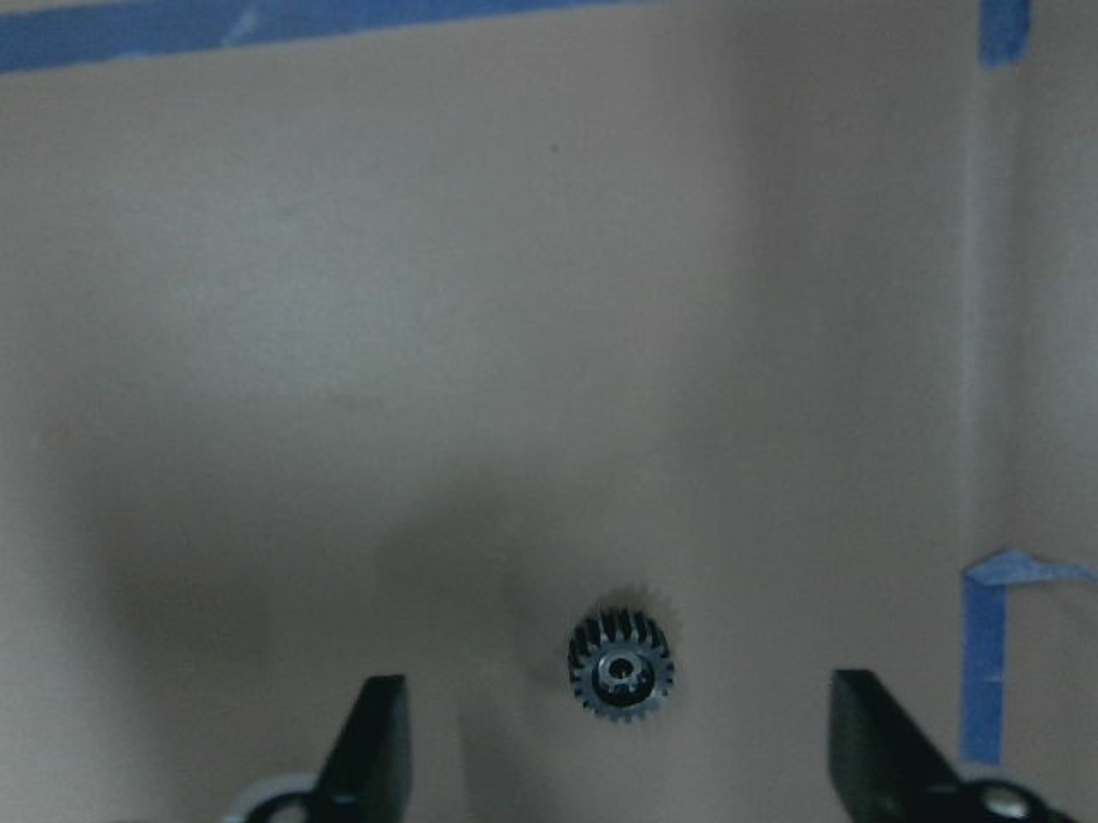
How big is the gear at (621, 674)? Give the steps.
Real size ≈ 2.3 cm
Opposite edges: (621, 609), (621, 719)
Size in pixels = 719 - 609 = 110 px
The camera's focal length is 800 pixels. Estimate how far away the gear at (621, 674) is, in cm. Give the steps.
Distance = focal length · real size / size in pixels = 800 · 2.3 / 110 = 16.7 cm
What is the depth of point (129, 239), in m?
0.15
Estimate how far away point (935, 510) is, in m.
0.17
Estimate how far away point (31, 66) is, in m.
0.14
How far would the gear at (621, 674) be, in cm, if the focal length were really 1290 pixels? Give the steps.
Distance = focal length · real size / size in pixels = 1290 · 2.3 / 110 = 27.0 cm
